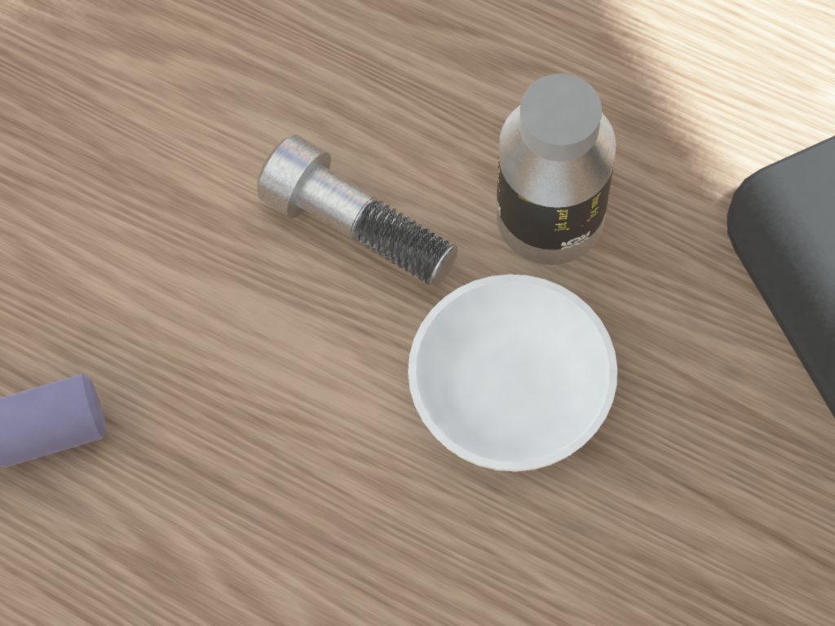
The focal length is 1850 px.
The bowl located at (512,372) less wide than 4 inches?
Yes.
The bottle located at (554,171) less wide than 4 inches?
Yes.
Straight-line distance, the bolt located at (349,209) to the bottle located at (554,171)? (in inches) Just the number.
4
Can you tell how far the bottle located at (554,171) is from the camera? (in inches) Just the number.
27
